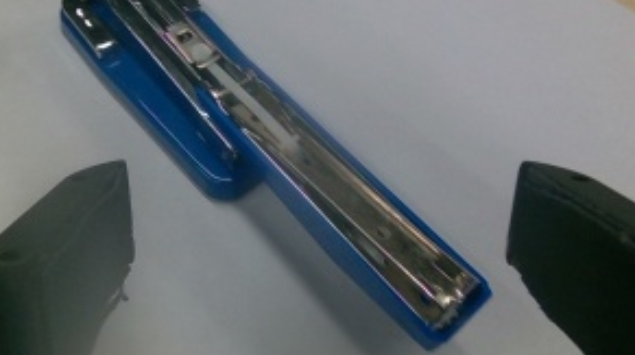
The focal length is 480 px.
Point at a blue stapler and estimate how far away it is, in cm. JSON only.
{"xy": [236, 133], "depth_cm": 16.2}
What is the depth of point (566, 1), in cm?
26.1
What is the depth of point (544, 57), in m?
0.235
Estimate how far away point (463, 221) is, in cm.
18.1
